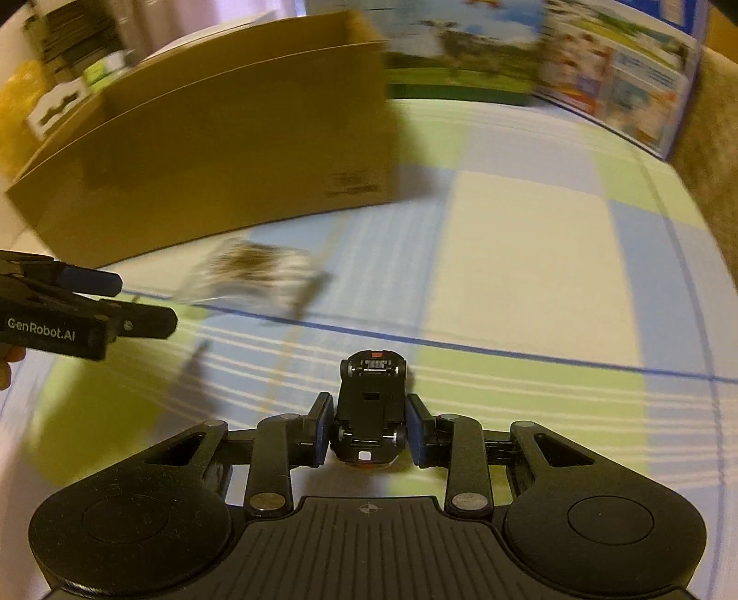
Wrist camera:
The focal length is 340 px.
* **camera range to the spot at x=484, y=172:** 10.7 inches
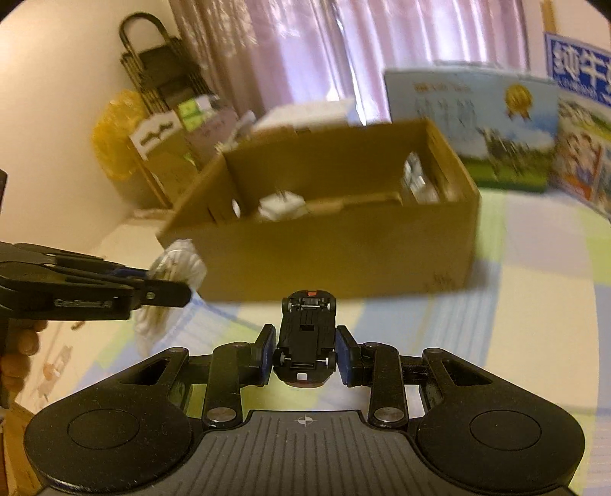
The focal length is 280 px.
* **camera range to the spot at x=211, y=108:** 47.2 inches
